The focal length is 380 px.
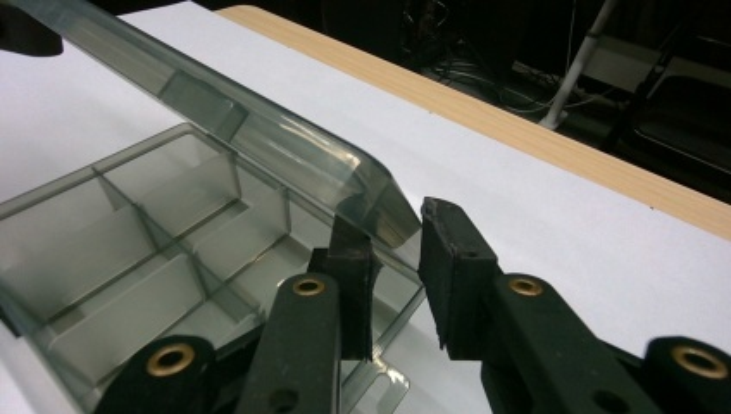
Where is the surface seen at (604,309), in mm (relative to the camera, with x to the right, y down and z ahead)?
(145, 62, 224)

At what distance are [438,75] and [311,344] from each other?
6.124 ft

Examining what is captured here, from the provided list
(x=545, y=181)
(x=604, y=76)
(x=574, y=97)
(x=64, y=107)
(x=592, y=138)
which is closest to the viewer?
(x=545, y=181)

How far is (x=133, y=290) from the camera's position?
0.16 meters

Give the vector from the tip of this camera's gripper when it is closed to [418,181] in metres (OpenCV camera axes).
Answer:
(0.033, -0.028, 0.182)

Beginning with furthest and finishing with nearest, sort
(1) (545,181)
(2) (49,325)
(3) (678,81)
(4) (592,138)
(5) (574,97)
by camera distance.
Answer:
(5) (574,97) → (4) (592,138) → (3) (678,81) → (1) (545,181) → (2) (49,325)

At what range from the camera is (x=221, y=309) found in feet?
0.67

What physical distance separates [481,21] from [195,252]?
173.1 cm

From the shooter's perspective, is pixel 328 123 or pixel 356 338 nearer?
pixel 356 338

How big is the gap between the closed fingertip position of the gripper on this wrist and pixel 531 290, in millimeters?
50

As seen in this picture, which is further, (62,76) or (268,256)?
(62,76)

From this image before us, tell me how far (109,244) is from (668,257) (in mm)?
350

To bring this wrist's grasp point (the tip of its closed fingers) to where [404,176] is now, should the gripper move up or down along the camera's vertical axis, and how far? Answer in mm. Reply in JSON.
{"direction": "up", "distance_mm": 33}

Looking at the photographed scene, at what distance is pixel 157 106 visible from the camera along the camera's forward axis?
33.9cm

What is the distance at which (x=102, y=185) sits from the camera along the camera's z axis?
224mm

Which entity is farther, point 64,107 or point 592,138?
point 592,138

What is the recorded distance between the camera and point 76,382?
0.497 feet

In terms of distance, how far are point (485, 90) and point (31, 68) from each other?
1657 mm

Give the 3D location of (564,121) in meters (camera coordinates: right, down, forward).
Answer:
(0.847, -0.362, 1.570)

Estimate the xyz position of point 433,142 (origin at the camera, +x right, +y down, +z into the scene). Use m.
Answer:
(0.062, -0.058, 0.332)

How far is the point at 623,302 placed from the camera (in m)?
0.23

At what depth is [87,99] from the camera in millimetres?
338

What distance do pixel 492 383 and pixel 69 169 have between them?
0.32m

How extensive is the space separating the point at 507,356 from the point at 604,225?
0.848 feet

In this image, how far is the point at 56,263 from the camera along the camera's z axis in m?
0.18

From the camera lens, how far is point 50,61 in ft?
1.24

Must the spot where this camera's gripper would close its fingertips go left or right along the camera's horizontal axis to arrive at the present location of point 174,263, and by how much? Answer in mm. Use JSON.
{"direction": "left", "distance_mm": 97}
